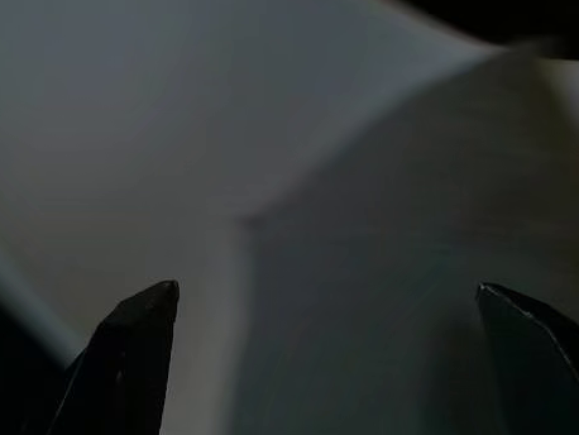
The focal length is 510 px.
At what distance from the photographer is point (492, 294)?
0.351ft

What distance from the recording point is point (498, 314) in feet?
0.338

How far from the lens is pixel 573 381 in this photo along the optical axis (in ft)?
0.253

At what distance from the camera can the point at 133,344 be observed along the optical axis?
0.082 metres

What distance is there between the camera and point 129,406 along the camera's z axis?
7.8 cm

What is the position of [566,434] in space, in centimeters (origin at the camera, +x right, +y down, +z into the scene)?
(4.2, 3.3, 7.8)

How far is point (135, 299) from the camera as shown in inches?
3.80

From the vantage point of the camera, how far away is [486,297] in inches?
4.35

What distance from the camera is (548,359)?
84 millimetres

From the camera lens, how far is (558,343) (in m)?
0.083
